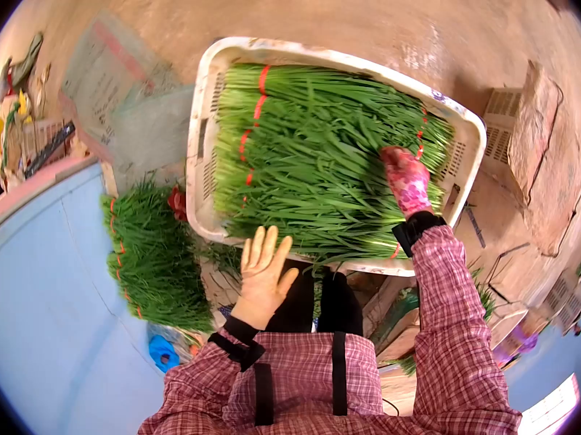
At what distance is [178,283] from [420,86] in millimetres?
1175

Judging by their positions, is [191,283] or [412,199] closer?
[412,199]

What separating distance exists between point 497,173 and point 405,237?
0.57 metres

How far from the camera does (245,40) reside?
0.32 meters

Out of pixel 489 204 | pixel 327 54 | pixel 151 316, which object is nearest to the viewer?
pixel 327 54

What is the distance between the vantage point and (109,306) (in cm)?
84.4

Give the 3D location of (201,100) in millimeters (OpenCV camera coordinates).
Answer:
(-181, -232, 381)

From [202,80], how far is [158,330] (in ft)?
5.10

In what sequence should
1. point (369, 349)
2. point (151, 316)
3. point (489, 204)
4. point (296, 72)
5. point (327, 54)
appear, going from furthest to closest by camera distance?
1. point (151, 316)
2. point (489, 204)
3. point (369, 349)
4. point (296, 72)
5. point (327, 54)

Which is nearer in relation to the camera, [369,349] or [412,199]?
[412,199]

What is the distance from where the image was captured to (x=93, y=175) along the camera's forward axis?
28.84 inches

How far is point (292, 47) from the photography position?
323 millimetres

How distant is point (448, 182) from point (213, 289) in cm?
112.3

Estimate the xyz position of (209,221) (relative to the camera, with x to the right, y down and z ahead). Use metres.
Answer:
(-0.207, 0.011, 0.548)

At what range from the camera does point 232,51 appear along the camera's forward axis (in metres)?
0.37

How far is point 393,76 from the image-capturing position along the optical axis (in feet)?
1.10

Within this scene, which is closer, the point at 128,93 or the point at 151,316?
the point at 128,93

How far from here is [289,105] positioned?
427 millimetres

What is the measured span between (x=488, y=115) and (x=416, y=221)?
2.430 feet

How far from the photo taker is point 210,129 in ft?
1.55

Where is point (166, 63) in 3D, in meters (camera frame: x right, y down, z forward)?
(-0.459, -0.556, 0.580)

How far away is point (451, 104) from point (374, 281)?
2.910 feet

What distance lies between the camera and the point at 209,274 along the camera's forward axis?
3.413 feet
